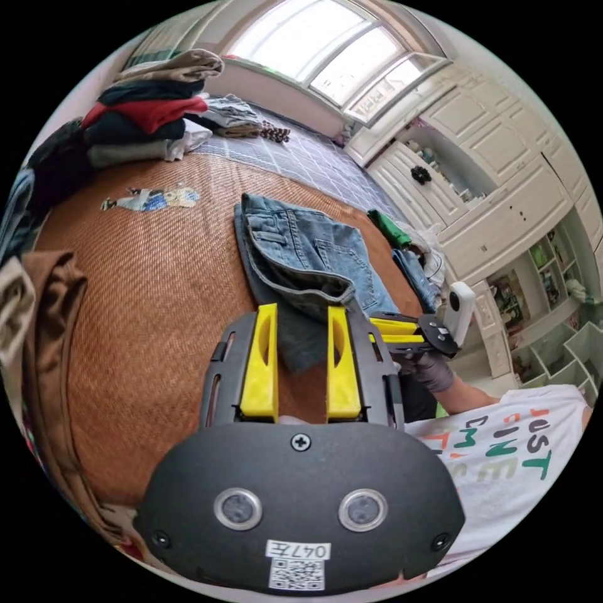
> How far does the camera sit from the surface at (158, 386)? No need to be exact.
0.2m
> How far does the camera sit from the surface at (431, 230)? No need to be exact.
2.2m
> How far does the camera sit from the surface at (203, 268)? No need to be exact.
0.4m
> How far does the camera sit from the surface at (363, 157)? No need to be exact.
2.7m
> How far does the camera sit from the surface at (396, 190)? No need to be exact.
2.5m
> How far does the camera sit from the surface at (193, 392)? No need to be exact.
0.3m
> Find the depth of the surface at (414, 245). No need to be exact.
1.8m
